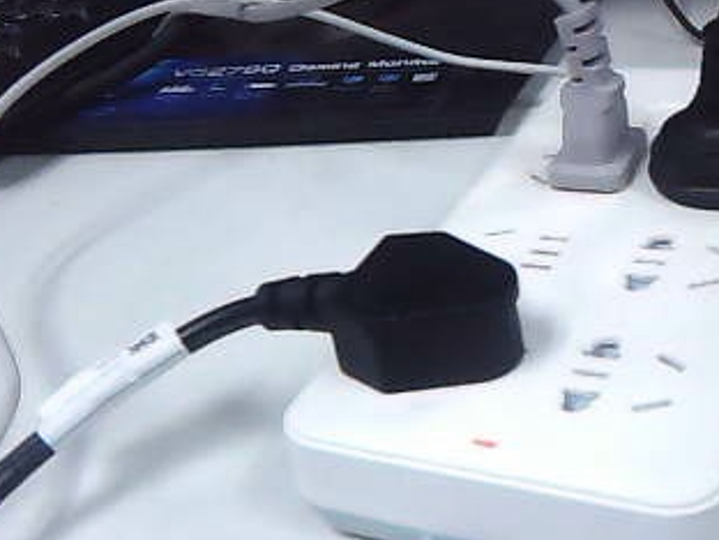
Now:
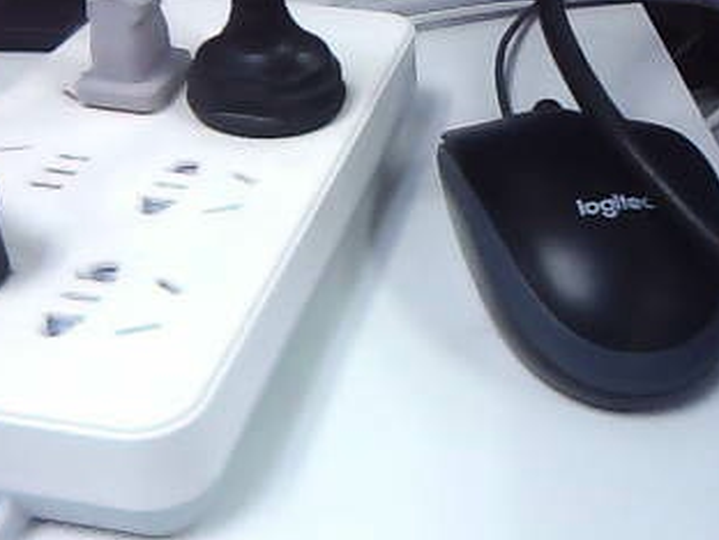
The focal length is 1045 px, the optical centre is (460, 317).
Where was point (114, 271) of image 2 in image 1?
[614, 347]
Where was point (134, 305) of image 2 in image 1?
[643, 381]
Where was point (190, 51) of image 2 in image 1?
[646, 129]
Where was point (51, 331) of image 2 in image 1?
[571, 406]
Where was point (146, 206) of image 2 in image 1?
[630, 283]
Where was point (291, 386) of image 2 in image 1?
out of view
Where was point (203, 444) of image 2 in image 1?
out of view
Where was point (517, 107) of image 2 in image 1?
out of view
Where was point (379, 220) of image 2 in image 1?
out of view
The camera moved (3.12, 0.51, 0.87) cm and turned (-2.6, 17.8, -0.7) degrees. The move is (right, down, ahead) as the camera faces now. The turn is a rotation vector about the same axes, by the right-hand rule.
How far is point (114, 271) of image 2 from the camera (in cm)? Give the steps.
In image 1: (614, 347)
Lens distortion: small
Without the rotation = (614, 347) rotated by (2.6, -17.8, 0.7) degrees = (287, 299)
Disparity in x = 287 - 114 = 173 px
Pixels from centre = 287 - 460 = -173 px
Depth = (focal length * move right - pixels from centre * move ahead) / disparity = (1045 * 3.12 - (-173) * 0.87) / 173 = (3260.4 - (-150.51)) / 173 = 3410.91 / 173 = 19.7 cm
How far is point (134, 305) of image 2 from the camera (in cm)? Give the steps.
In image 1: (643, 381)
Lens distortion: small
Without the rotation = (643, 381) rotated by (2.6, -17.8, 0.7) degrees = (315, 333)
Disparity in x = 315 - 134 = 181 px
Pixels from centre = 315 - 460 = -145 px
Depth = (focal length * move right - pixels from centre * move ahead) / disparity = (1045 * 3.12 - (-145) * 0.87) / 181 = (3260.4 - (-126.15)) / 181 = 3386.55 / 181 = 18.7 cm
